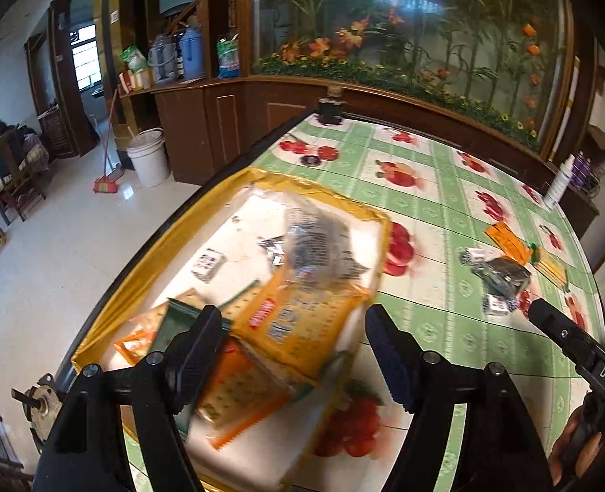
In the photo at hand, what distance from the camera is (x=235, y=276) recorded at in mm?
236

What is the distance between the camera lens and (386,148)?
46.6cm

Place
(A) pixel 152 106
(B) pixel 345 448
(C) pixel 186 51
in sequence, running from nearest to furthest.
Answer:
(B) pixel 345 448 → (C) pixel 186 51 → (A) pixel 152 106

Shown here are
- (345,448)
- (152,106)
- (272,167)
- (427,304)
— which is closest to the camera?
(345,448)

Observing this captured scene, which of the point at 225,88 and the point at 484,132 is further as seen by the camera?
the point at 225,88

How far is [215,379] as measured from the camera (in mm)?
143

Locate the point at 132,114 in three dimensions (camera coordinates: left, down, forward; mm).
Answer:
(1302, -1015, 1359)

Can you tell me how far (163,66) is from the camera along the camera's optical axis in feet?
3.313

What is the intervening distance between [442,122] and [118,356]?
1389mm

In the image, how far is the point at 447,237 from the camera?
0.966 feet

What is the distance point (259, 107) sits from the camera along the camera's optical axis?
1.230m

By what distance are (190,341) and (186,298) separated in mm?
113

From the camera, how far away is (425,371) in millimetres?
68

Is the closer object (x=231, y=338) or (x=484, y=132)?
(x=231, y=338)

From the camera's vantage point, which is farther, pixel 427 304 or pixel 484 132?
pixel 484 132

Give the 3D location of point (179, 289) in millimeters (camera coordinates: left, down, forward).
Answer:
(122, 43, 219)

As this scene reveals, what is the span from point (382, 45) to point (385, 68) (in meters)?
0.129

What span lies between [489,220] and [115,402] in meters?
0.489

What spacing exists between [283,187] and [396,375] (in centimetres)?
25.2

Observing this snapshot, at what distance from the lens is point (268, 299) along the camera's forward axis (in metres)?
0.179

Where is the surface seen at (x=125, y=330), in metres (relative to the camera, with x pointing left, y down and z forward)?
(0.160, 0.078, 0.171)

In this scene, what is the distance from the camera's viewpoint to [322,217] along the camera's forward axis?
0.652ft

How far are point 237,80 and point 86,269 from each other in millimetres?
1438
